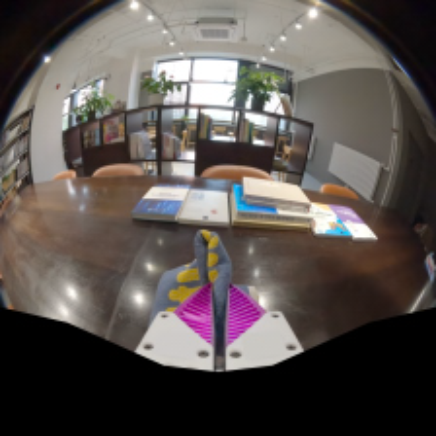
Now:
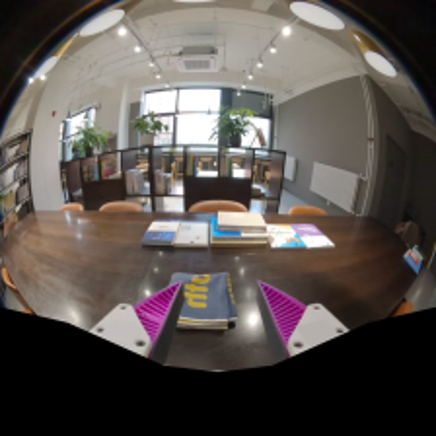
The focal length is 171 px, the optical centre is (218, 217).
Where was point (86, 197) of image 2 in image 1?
[86, 164]
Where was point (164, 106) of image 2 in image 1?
[177, 74]
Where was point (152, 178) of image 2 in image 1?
[160, 141]
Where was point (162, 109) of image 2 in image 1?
[175, 78]
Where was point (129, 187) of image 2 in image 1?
[133, 152]
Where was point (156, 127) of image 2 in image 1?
[167, 87]
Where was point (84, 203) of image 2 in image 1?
[83, 170]
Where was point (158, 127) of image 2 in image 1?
[169, 87]
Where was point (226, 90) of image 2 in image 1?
[244, 63]
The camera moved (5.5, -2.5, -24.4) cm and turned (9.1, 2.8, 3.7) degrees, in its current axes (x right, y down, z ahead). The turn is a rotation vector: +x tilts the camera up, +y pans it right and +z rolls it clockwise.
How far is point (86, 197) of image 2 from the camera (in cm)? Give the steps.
In image 1: (86, 164)
Lens distortion: too large to triangulate
Depth by eye ≈ 177.9 cm
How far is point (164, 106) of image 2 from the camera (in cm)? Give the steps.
In image 1: (177, 74)
Lens distortion: too large to triangulate
Depth by eye ≈ 495.7 cm
